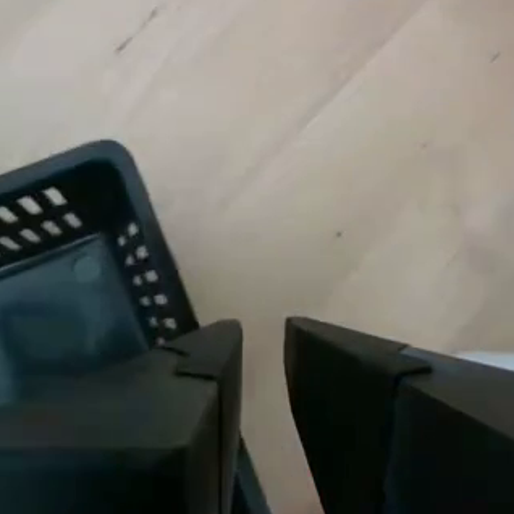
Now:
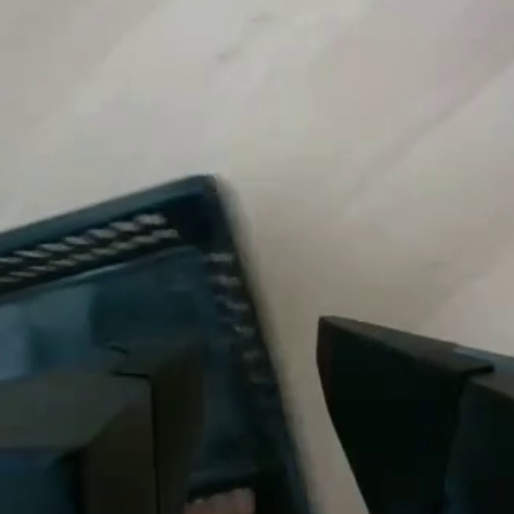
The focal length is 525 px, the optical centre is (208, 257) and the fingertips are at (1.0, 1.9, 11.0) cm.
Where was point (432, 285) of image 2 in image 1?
[330, 264]
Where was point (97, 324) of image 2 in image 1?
[3, 331]
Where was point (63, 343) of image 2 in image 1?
out of view
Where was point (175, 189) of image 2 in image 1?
[85, 154]
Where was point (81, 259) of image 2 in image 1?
out of view
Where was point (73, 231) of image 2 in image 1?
out of view
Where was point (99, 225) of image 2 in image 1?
[5, 200]
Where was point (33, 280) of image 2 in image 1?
out of view
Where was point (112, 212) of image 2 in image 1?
[20, 181]
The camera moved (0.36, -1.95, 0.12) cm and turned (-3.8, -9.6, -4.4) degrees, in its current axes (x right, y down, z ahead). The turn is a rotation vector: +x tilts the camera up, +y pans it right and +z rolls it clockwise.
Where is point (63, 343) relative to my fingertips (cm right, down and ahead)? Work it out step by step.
In image 1: out of view, so can't triangulate
Depth by eye: about 18.5 cm
Right of the camera = (x - centre x) * depth / focal length = (63 - 208) * 18.5 / 525 = -5.1 cm
Down from the camera = (y - centre y) * depth / focal length = (343 - 257) * 18.5 / 525 = 3.0 cm
Offset = (right, down, depth) - fingertips = (-5.1, 3.0, 18.5) - (1.0, 1.9, 11.0) = (-6.1, 1.1, 7.5) cm
Between the fingers? no
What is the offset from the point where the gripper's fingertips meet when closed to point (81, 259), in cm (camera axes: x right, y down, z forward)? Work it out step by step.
In image 1: out of view, so can't triangulate
Depth by eye: about 16.4 cm
Right of the camera = (x - centre x) * depth / focal length = (81 - 208) * 16.4 / 525 = -4.0 cm
Down from the camera = (y - centre y) * depth / focal length = (259 - 257) * 16.4 / 525 = 0.1 cm
Offset = (right, down, depth) - fingertips = (-4.0, 0.1, 16.4) - (1.0, 1.9, 11.0) = (-5.0, -1.8, 5.4) cm
Between the fingers? no
